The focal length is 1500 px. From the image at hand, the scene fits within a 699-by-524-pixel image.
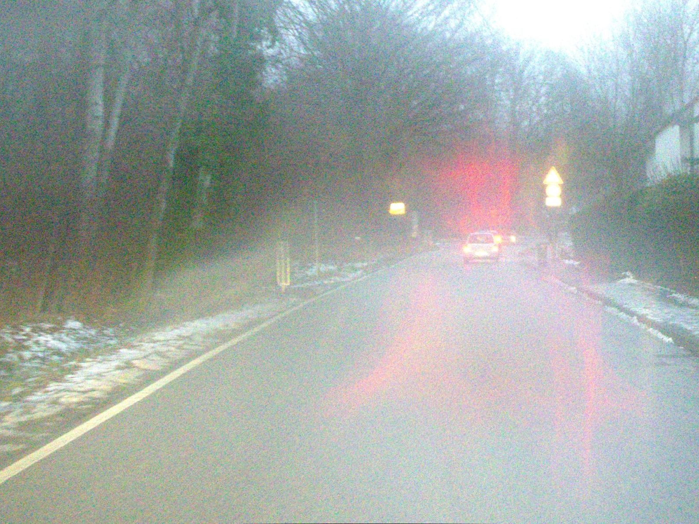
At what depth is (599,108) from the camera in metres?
64.7

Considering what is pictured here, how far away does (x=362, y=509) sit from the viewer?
8186 millimetres

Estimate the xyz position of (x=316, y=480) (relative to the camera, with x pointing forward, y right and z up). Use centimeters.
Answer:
(919, -20, -133)

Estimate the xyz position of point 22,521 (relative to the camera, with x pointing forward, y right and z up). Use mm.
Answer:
(7899, -1720, -1356)

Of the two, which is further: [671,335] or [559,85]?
[559,85]

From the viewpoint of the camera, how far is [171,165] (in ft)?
107

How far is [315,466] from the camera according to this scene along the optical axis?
32.1ft

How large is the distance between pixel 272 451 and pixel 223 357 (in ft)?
24.8

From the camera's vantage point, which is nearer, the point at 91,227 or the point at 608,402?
the point at 608,402

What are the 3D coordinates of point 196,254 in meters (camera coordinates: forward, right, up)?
(35.75, -3.66, 0.18)

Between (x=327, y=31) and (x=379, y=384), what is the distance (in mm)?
20846

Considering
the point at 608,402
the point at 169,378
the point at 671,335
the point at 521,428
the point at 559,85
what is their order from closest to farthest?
the point at 521,428 → the point at 608,402 → the point at 169,378 → the point at 671,335 → the point at 559,85

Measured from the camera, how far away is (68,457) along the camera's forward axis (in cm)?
1031

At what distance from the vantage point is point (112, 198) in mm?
29516

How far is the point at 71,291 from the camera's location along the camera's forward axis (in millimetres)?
26210

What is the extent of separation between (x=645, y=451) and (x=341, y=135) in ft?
153

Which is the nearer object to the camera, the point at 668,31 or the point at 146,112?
the point at 146,112

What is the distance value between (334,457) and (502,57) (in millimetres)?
21417

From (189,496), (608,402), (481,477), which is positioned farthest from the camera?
(608,402)

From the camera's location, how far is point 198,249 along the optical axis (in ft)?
117

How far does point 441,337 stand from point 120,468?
12017 millimetres

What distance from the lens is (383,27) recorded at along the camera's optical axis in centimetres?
3858

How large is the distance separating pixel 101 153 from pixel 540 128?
38990 millimetres
